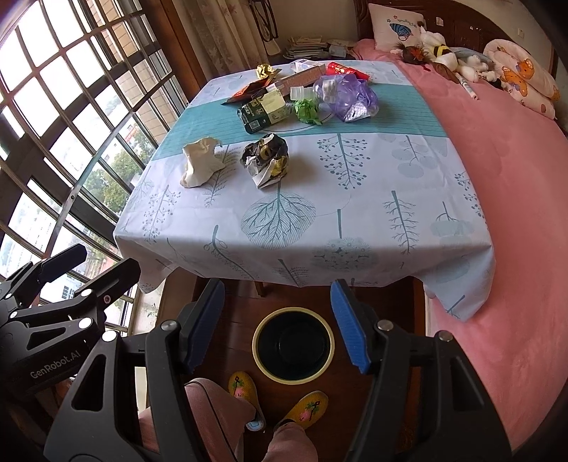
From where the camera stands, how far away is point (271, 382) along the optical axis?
703mm

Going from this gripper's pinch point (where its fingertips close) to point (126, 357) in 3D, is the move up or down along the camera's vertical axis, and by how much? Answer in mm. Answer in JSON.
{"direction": "down", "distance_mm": 19}

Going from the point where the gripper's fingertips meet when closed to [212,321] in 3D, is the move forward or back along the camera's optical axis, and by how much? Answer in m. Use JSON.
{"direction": "back", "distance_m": 0.030}

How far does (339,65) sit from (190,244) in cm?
53.4

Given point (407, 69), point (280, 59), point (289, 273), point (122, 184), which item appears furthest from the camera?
point (280, 59)

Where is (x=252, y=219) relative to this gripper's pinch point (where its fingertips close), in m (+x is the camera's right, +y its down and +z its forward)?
(-0.038, -0.041, 0.172)

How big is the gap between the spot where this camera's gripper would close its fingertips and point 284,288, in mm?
817

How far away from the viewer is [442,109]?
0.546 metres

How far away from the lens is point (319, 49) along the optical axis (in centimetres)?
103.7

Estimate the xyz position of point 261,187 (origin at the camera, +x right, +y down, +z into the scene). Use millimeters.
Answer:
(-26, -51, 317)

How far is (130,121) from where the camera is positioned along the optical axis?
0.613 meters

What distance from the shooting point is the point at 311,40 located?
40.14 inches

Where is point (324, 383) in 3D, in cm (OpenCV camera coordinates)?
(17.6, 62.1, 66.1)

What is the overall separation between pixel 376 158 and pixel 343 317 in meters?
0.287

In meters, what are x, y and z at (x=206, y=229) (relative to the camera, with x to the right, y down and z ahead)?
(-0.107, 0.011, 0.308)

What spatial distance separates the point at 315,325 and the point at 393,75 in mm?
855

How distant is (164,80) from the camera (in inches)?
28.90

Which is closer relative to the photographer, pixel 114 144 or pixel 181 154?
pixel 181 154

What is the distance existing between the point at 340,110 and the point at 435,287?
1.236 feet

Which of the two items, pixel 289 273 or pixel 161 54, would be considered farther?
pixel 161 54

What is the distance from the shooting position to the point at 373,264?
10.48 inches

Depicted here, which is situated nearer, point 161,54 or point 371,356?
point 371,356

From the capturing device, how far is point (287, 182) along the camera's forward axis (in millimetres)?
321

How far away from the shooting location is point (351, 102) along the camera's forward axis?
0.351 meters

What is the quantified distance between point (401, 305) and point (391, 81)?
79.0 cm

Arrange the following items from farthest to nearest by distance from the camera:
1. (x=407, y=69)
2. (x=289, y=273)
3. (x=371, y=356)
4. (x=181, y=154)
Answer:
(x=407, y=69)
(x=181, y=154)
(x=289, y=273)
(x=371, y=356)

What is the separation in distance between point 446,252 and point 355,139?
0.235m
